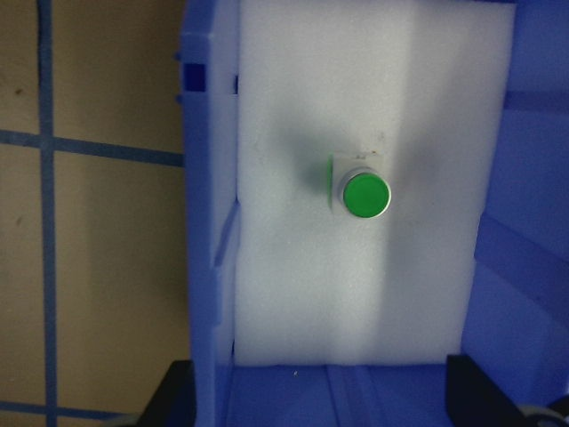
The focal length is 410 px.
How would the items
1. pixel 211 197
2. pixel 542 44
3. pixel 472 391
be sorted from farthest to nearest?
1. pixel 542 44
2. pixel 211 197
3. pixel 472 391

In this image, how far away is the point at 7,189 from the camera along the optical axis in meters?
0.305

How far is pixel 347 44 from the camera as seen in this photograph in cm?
28.1

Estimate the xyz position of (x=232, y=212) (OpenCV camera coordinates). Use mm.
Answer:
(-38, -1, 280)

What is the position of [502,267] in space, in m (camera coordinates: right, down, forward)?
(0.155, 0.039, 0.297)

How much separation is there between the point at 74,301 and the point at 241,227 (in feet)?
0.498

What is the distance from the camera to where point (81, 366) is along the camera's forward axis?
35.0 centimetres

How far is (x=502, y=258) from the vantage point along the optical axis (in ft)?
0.975

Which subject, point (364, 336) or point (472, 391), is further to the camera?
point (364, 336)

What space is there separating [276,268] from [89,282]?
0.151 m

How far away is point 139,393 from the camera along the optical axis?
0.360m

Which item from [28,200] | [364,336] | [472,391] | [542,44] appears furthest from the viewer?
[364,336]

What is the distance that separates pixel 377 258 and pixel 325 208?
59 mm

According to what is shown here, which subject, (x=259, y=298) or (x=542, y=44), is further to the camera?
(x=259, y=298)

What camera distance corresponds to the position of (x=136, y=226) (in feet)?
1.041

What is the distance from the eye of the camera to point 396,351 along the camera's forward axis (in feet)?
1.157

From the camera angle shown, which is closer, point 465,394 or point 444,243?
point 465,394

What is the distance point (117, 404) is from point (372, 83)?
0.343 meters

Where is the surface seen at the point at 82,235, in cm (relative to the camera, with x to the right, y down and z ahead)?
(-15.9, 1.7, 31.8)

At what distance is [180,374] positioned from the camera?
13.2 cm

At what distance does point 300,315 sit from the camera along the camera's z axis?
33.8cm

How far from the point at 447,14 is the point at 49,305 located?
37.2 cm

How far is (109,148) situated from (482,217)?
28.6 centimetres
